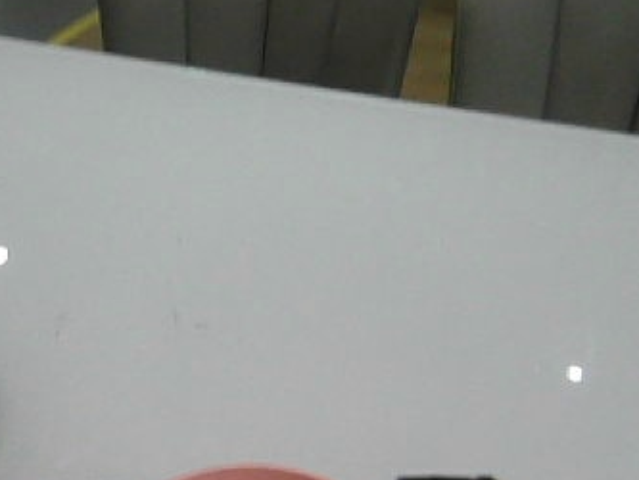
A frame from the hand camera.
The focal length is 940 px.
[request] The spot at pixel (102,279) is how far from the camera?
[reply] About 645 millimeters.
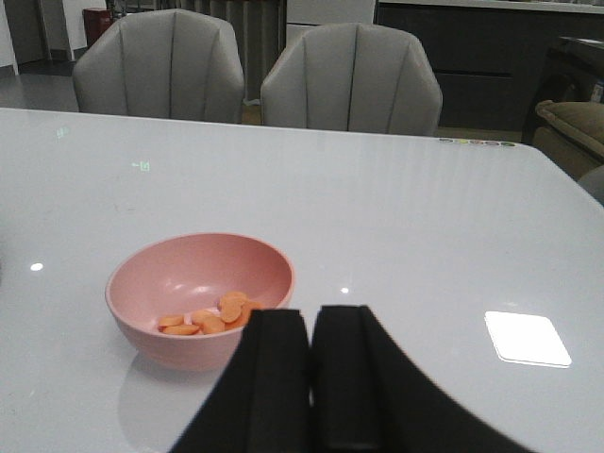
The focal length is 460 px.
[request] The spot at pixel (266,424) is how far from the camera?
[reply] About 77 millimeters.
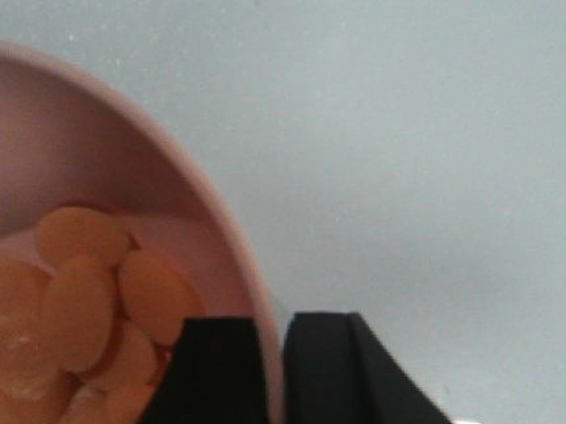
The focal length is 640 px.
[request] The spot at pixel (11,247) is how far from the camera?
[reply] About 166 millimeters.
